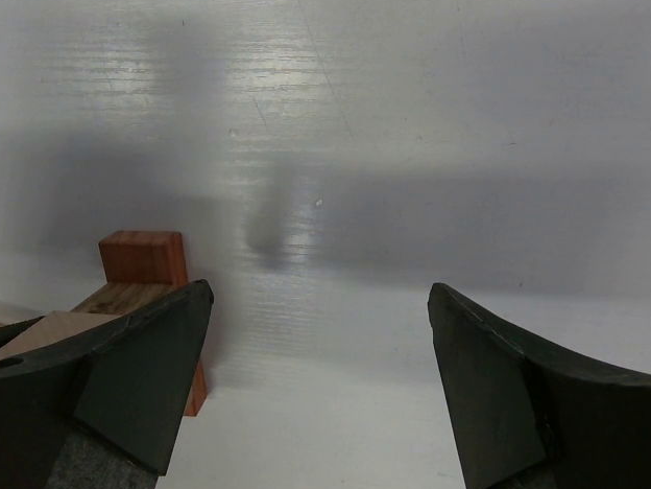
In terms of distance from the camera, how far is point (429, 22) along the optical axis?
135 millimetres

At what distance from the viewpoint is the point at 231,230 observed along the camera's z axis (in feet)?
0.57

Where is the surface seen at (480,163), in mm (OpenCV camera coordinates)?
(57, -30, 150)

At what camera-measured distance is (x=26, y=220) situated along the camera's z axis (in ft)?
0.60

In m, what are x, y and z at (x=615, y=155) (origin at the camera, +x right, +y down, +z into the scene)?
(0.103, -0.032, 0.143)

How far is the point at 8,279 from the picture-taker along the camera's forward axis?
0.20 m

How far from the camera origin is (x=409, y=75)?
5.60 inches

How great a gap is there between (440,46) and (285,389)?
0.16 m

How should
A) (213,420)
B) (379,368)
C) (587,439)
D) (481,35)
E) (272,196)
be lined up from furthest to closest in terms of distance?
(213,420)
(379,368)
(272,196)
(481,35)
(587,439)

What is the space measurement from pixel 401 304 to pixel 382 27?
0.351 feet

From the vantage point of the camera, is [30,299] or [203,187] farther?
[30,299]

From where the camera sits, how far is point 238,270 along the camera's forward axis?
7.05 inches

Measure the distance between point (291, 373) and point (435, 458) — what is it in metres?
0.09

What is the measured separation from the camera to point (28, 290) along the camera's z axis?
0.648ft

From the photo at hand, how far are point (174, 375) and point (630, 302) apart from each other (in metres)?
0.17

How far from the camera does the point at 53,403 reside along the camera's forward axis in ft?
0.23

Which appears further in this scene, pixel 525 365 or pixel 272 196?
pixel 272 196

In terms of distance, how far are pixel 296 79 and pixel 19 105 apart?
11.4 centimetres

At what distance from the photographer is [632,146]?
0.14 meters

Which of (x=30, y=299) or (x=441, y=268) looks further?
(x=30, y=299)

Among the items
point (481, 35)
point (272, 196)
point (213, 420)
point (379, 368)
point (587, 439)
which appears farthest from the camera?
point (213, 420)

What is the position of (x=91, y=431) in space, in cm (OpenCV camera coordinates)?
(-4.6, 3.6, 8.1)

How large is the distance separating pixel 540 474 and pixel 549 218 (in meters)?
0.11
